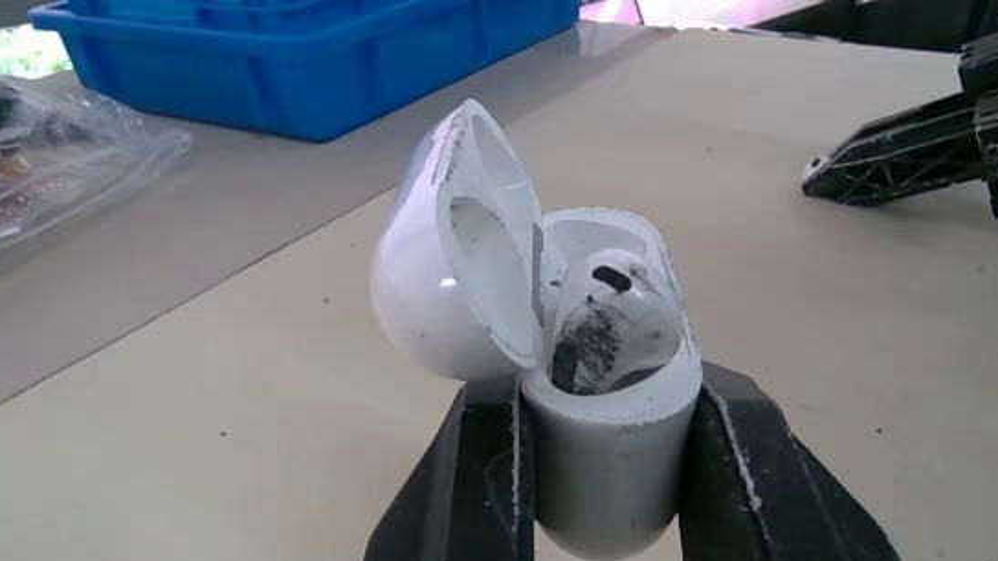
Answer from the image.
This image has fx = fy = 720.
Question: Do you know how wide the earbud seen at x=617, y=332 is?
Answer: 0.5in

